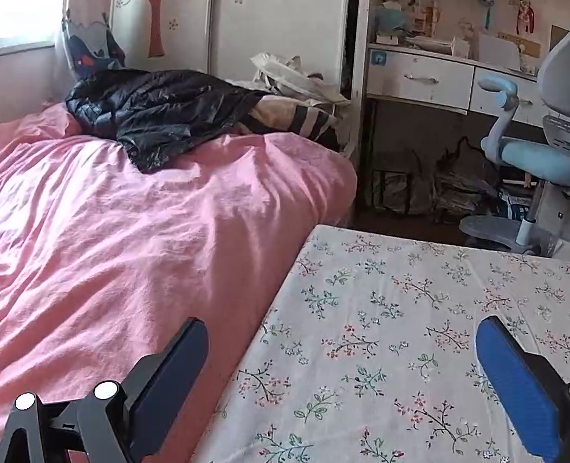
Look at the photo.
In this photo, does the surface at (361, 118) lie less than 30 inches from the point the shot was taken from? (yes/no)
no
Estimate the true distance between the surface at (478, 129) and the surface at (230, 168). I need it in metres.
Somewhere around 1.471 metres.
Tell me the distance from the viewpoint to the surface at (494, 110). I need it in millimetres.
The depth is 1048 millimetres.
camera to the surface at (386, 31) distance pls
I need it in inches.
45.7 inches, roughly.
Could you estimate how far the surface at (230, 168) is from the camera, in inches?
About 26.0 inches.
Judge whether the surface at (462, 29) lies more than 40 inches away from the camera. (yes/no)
yes
